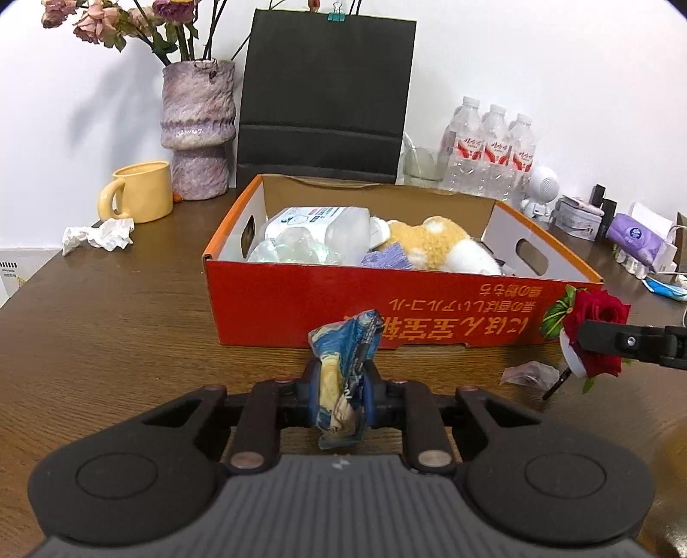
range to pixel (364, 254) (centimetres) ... 28
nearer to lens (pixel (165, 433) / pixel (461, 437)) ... pixel (165, 433)
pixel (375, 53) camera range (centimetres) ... 39
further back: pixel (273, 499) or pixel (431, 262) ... pixel (431, 262)
